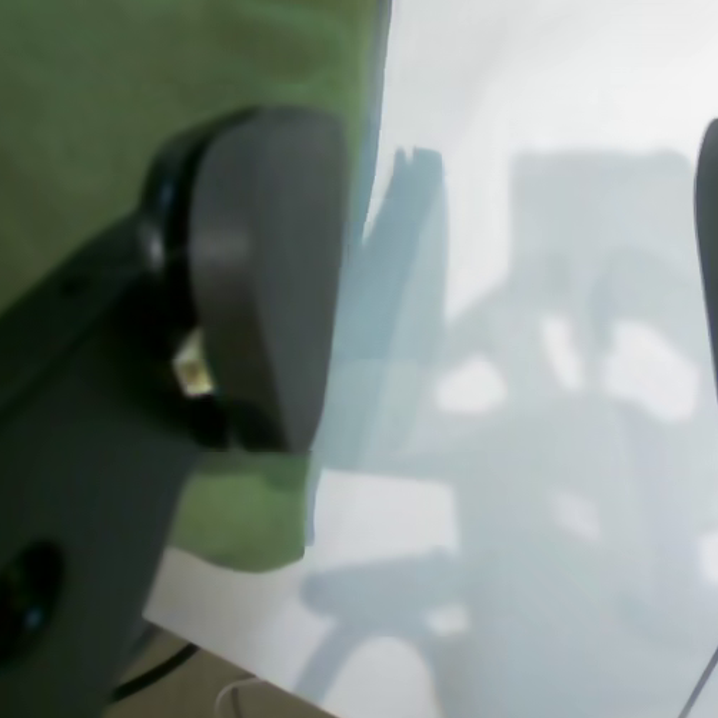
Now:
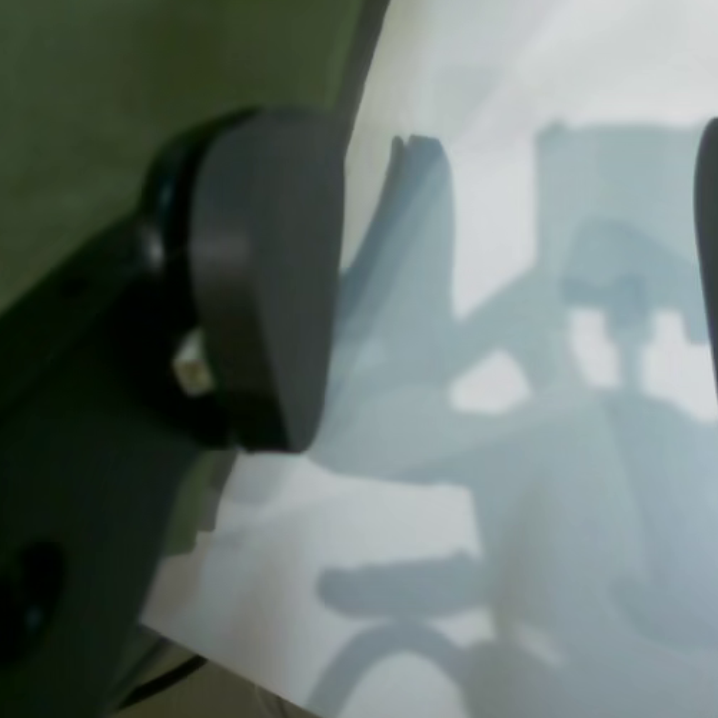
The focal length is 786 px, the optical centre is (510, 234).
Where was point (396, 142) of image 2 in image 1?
[399, 153]
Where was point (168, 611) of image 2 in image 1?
[169, 605]
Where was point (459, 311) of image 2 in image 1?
[449, 316]
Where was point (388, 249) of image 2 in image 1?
[386, 257]
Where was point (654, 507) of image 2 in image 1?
[621, 500]
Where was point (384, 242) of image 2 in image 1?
[382, 250]
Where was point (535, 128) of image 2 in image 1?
[516, 150]
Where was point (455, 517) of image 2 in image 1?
[437, 513]
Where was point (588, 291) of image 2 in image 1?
[559, 299]
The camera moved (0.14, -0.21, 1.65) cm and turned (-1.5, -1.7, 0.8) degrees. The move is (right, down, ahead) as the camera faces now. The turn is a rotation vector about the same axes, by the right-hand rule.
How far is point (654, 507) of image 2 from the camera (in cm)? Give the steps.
Same point in image 1: (621, 500)
Lens distortion: small
Without the rotation = (621, 500) rotated by (1.5, 1.7, -0.8) degrees = (647, 477)
Disparity in y = 477 − 507 = -30 px
Pixels from centre = 477 − 234 = 243 px
Depth = (focal length × move down − pixels from centre × move ahead) / disparity = (786 × (-0.21) − 243 × 1.65) / (-30) = (-165.06 − 400.95) / (-30) = -566.01 / (-30) = 18.9 cm
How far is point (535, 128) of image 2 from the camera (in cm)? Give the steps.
Same point in image 1: (516, 150)
Lens distortion: small
Without the rotation = (516, 150) rotated by (1.5, 1.7, -0.8) degrees = (538, 129)
Disparity in x = 538 − 535 = 3 px, too small to triangulate
Depth ≈ 17.1 cm
